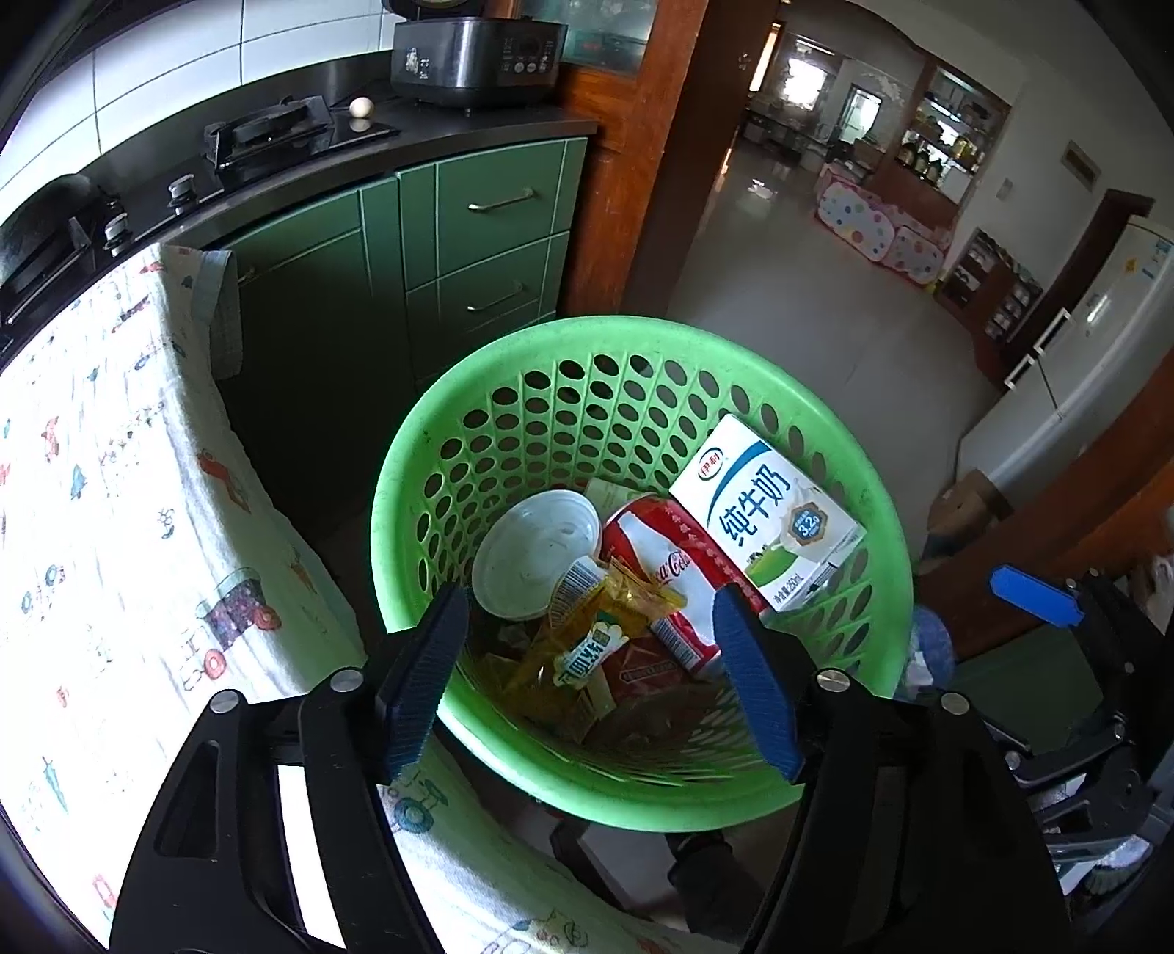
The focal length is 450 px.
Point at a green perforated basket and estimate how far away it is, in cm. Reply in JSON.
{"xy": [577, 398], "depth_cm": 29.8}
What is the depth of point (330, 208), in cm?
43.0
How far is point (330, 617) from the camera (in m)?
0.184
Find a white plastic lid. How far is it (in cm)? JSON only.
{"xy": [527, 551], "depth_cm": 29.9}
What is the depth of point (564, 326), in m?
0.252
